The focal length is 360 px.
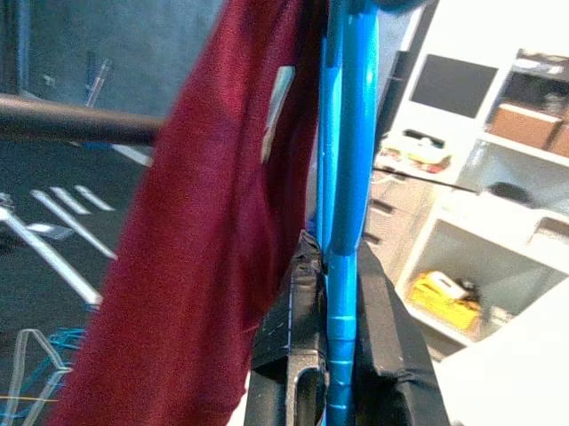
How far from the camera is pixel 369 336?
0.065 meters

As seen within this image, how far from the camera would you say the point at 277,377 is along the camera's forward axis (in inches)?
2.53

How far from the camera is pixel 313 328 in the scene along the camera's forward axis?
6.8cm

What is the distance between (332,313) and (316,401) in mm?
15

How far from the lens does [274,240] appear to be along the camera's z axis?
6.00 inches

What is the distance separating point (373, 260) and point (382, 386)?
3.0cm

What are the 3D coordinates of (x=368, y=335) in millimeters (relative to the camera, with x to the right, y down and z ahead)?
(15, 23, 65)

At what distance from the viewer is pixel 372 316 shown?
6.9 centimetres

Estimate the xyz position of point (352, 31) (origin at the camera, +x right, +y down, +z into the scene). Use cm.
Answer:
(1.0, -2.9, 5.7)

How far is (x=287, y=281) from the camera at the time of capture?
79 mm

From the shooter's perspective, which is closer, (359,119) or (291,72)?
(359,119)

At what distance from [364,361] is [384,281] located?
0.80 inches

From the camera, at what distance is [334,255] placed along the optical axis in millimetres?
71

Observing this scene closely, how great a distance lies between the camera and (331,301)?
69mm

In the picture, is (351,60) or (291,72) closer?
(351,60)

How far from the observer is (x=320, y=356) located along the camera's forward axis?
6.4cm

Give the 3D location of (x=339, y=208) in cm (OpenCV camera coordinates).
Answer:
(1.0, -0.1, 6.5)
